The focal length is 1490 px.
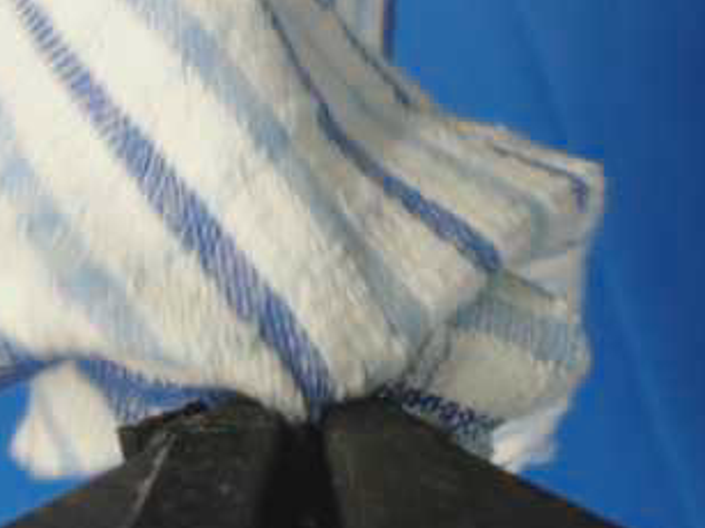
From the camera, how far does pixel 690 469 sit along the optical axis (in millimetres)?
527

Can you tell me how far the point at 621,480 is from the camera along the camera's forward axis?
52.4 centimetres

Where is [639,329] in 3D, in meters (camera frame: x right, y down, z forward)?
(0.105, 0.024, 0.550)

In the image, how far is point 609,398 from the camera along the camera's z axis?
0.538m

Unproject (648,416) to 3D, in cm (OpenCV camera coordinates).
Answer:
(10.6, 5.5, 53.5)

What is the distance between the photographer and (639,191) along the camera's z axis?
57.4cm

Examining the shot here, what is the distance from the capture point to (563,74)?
0.595 m

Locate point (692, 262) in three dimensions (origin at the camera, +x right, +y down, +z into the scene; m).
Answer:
(0.126, 0.000, 0.562)

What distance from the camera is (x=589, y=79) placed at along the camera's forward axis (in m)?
0.595

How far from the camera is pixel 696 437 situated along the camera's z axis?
532mm

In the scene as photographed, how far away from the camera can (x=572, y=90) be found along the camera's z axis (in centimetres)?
59.2

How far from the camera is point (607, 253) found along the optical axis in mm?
562
